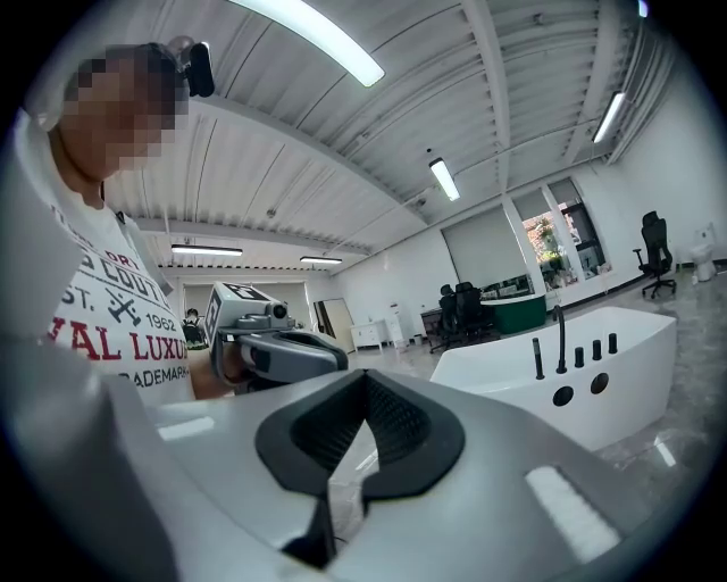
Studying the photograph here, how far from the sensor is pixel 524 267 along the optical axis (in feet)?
9.298

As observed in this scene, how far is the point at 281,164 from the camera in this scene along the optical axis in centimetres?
152.4

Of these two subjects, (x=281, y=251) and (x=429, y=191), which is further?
(x=281, y=251)

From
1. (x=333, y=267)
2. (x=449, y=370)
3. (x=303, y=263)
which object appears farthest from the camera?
(x=333, y=267)

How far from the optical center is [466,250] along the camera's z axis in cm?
356.7

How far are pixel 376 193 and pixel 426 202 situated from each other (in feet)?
4.493

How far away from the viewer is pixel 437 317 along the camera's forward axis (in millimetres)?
3131

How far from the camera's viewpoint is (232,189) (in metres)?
1.554

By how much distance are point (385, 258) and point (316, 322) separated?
2.844 meters

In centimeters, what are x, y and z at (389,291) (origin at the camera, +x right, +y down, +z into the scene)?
(56.8, 10.8, 468.8)

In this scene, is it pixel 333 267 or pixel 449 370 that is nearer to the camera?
pixel 449 370

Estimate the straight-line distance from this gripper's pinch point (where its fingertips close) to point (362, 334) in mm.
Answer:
4898

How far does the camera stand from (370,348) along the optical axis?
4.935 metres

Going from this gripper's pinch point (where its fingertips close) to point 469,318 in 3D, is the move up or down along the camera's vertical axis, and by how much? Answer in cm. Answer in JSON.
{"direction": "down", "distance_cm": 50.7}

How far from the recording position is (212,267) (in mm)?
3215

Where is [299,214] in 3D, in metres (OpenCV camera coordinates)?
(-1.117, -1.185, 2.523)

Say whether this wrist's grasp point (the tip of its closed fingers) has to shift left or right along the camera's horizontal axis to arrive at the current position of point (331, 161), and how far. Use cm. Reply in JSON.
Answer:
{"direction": "left", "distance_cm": 39.4}

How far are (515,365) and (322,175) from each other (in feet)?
9.132

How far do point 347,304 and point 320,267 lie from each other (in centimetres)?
146.4

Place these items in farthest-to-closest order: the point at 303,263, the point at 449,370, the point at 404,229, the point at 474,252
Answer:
the point at 303,263
the point at 404,229
the point at 474,252
the point at 449,370

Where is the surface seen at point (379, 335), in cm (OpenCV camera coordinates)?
(31.4, 132.5, 458.0)

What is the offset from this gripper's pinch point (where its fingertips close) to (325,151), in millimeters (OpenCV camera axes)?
(-436, -1452, 1351)

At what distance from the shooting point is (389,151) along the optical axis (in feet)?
5.717

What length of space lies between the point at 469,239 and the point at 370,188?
265.8 centimetres

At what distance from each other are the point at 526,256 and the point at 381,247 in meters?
3.497

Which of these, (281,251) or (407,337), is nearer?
(281,251)

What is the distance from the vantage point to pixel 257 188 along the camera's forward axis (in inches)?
67.41
